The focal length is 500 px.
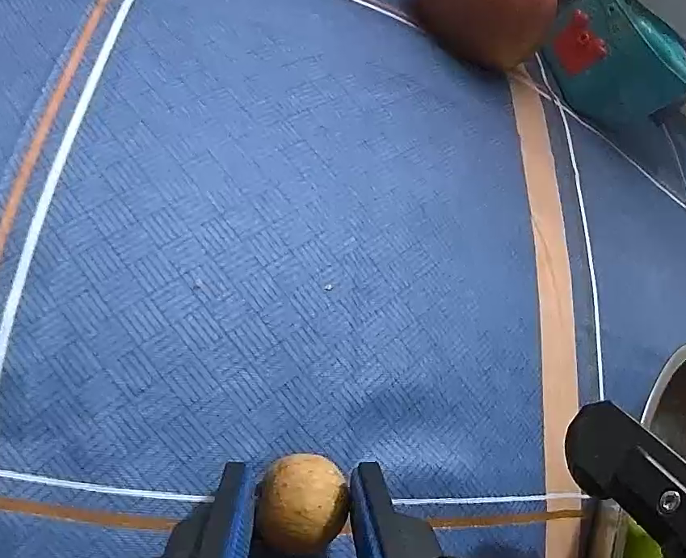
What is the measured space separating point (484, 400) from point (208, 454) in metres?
0.10

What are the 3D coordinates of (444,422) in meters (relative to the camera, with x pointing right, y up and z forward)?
(0.035, -0.047, 0.160)

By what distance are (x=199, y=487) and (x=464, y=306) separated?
113mm

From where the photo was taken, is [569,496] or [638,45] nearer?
[569,496]

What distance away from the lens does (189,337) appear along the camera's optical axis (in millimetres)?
131

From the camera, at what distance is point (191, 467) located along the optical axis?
11.9 cm

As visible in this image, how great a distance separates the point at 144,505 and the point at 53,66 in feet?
0.48

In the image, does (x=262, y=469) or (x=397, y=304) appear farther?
(x=397, y=304)

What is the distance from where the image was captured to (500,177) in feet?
0.72

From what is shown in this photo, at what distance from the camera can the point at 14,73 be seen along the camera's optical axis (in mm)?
133

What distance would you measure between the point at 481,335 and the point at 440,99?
112 millimetres

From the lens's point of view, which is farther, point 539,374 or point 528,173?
point 528,173

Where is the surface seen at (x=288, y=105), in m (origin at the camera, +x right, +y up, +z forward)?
(-0.019, 0.065, 0.176)

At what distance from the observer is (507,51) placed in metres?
0.23

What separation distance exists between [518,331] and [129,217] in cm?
14.9

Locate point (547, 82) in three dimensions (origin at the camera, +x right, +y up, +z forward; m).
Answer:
(0.134, 0.131, 0.288)

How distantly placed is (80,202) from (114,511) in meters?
0.09

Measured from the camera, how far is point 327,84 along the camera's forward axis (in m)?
0.19

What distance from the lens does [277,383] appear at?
0.454 feet

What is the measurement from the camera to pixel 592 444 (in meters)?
0.11

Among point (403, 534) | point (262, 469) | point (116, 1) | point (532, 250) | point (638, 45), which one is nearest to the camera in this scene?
point (403, 534)

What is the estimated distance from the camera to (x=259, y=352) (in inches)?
5.47

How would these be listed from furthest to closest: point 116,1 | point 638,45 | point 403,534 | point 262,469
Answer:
1. point 638,45
2. point 116,1
3. point 262,469
4. point 403,534
